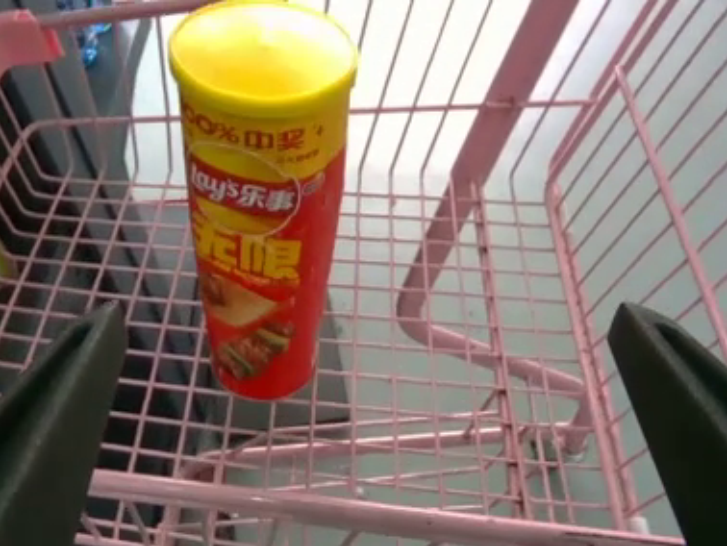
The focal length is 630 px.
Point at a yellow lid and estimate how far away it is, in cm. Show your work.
Position in the image: (262, 50)
Opposite edges: (170, 58), (356, 58)
Span in the image = 356 - 170 = 186 px
Actual span: about 6.4 cm
Depth = focal length * actual span / span in the image = 630 * 6.4 / 186 = 21.7 cm
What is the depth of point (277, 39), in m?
0.221
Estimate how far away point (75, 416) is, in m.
0.100
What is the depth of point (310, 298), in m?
0.303
